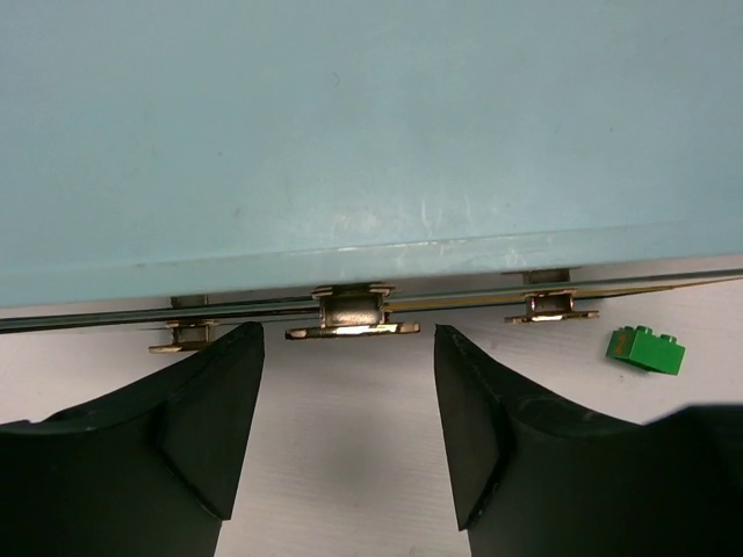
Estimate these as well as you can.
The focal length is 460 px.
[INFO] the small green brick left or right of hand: Right
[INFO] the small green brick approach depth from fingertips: 0.069 m
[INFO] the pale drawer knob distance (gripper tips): 0.021 m
